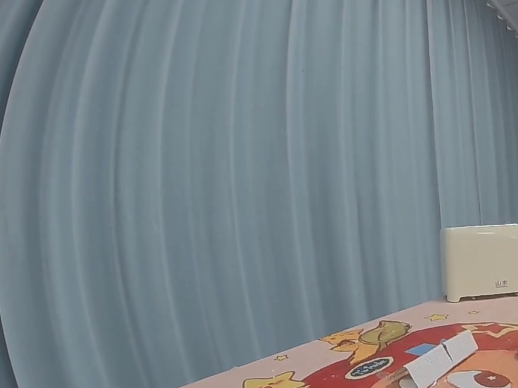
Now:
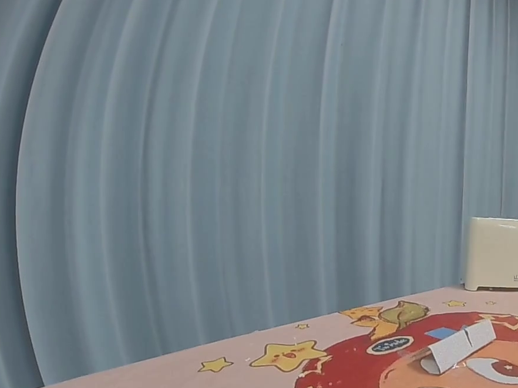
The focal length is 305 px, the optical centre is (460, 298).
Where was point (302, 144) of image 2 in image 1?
[271, 174]
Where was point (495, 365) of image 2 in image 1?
[478, 378]
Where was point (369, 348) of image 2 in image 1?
[347, 373]
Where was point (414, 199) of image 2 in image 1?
[391, 217]
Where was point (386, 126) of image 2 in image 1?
[354, 147]
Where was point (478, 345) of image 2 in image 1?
[459, 358]
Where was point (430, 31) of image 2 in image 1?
[389, 49]
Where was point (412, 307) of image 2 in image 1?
[393, 326]
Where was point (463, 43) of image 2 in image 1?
[423, 57]
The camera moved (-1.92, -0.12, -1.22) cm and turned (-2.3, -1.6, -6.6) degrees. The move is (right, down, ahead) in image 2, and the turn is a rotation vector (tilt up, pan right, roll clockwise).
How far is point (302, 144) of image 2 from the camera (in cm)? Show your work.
In image 1: (271, 174)
Lens distortion: too large to triangulate
Depth ≈ 80.8 cm
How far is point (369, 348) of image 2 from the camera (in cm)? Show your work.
In image 1: (347, 373)
Lens distortion: too large to triangulate
Depth ≈ 34.2 cm
